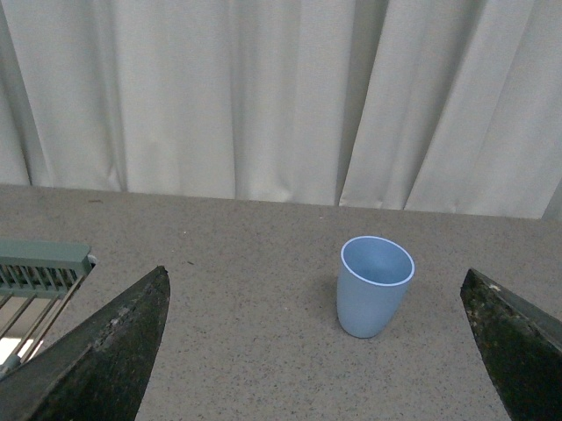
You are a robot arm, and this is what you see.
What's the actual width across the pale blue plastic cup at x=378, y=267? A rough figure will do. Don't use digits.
three inches
